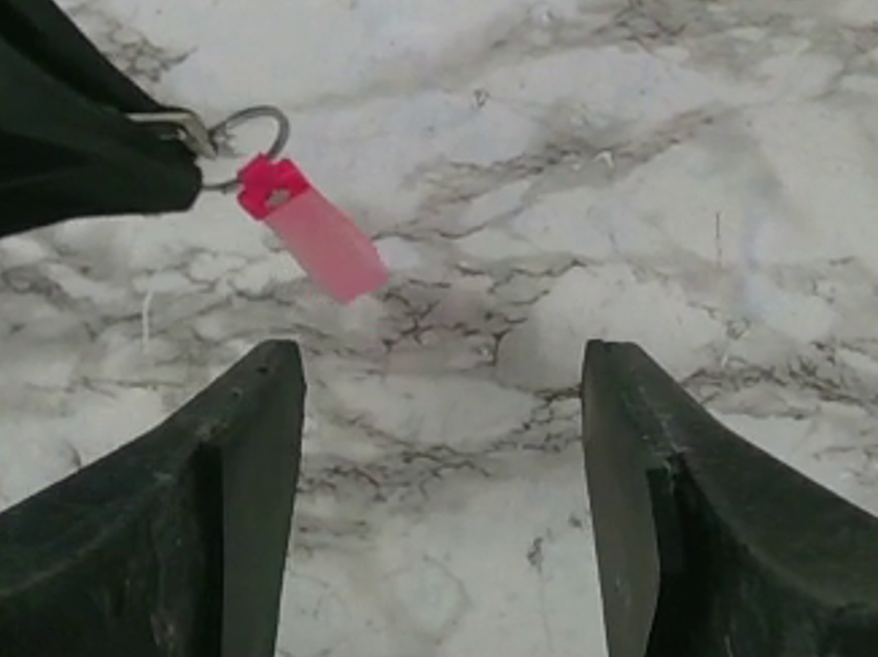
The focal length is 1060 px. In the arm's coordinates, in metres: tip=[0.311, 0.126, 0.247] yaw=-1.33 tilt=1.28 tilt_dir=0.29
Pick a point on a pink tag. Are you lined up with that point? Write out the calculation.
Pink tag: at (273, 179)
Spot straight below the gripper: (585, 544)
Offset right in the image ~ -0.070 m
Offset up in the image ~ 0.085 m
Image right, in the arm's axes = (cos(yaw), sin(yaw)) = (cos(-1.33), sin(-1.33)) = (0.238, -0.971)
Image up, in the arm's axes = (-sin(yaw), cos(yaw)) = (0.971, 0.238)
Move = offset right * image right + offset up * image up = -0.070 * (0.238, -0.971) + 0.085 * (0.971, 0.238) = (0.066, 0.088) m
Goal = tip + move = (0.311, 0.126) + (0.066, 0.088) = (0.377, 0.214) m
Length of the move = sqrt(0.066**2 + 0.088**2) = 0.110 m
Lined up (within 0.02 m)? 0.110 >= 0.02, so no
